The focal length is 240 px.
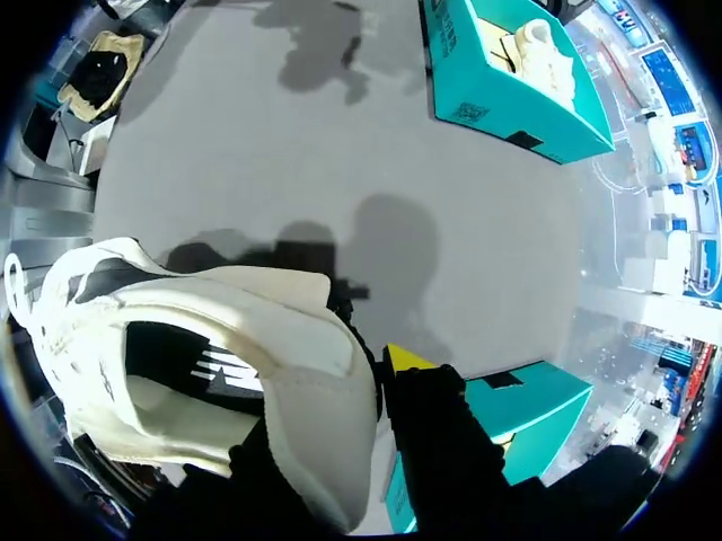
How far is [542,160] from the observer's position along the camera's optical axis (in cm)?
32.1

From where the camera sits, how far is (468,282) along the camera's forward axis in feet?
1.03

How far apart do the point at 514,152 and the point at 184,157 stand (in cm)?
51.3

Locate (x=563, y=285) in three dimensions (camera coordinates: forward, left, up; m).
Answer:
(0.344, -0.380, -0.051)

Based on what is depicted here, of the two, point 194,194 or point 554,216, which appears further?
point 554,216

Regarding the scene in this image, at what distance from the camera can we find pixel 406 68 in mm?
280

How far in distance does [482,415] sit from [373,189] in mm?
322

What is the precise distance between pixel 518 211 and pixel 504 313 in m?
0.16

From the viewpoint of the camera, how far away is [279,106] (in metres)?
0.26

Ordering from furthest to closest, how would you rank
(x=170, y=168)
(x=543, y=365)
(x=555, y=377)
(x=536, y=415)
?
(x=543, y=365) → (x=555, y=377) → (x=170, y=168) → (x=536, y=415)

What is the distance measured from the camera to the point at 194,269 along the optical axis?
0.26m

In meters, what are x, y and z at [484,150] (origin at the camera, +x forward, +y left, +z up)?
(0.305, -0.179, 0.166)

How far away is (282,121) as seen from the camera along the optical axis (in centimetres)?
26.5

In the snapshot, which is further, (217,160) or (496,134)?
(496,134)

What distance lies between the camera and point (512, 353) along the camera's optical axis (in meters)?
0.34

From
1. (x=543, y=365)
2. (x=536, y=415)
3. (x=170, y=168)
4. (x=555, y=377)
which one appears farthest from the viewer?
(x=543, y=365)

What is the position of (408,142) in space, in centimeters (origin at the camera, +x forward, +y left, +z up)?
(28.9, -5.7, 15.6)

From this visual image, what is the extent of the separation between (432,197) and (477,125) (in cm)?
13.9

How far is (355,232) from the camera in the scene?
28.9 cm

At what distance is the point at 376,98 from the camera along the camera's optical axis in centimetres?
27.9

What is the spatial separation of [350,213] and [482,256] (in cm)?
19.4

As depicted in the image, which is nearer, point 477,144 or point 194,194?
point 194,194

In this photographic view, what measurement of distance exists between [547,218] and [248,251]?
0.47m
